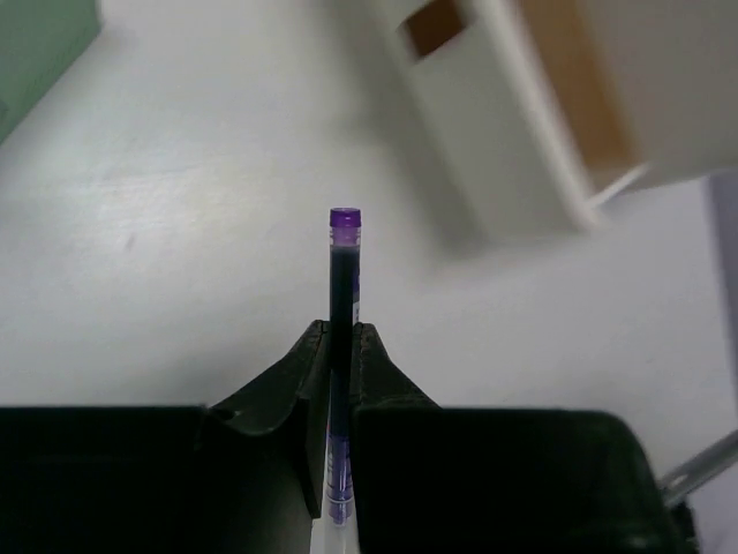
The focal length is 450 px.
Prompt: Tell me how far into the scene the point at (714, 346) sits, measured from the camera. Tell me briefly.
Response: 20.7 inches.

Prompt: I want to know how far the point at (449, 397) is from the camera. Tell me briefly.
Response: It's roughly 14.8 inches from the lens.

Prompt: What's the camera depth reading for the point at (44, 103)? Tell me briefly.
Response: The point at (44, 103) sits about 10.3 inches away.

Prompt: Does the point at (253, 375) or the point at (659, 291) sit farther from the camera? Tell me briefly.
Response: That would be the point at (659, 291).

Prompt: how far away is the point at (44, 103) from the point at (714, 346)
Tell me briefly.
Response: approx 26.8 inches

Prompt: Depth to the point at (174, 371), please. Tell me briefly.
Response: The point at (174, 371) sits about 11.4 inches away.

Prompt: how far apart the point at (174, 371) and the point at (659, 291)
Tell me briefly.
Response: I get 19.2 inches.

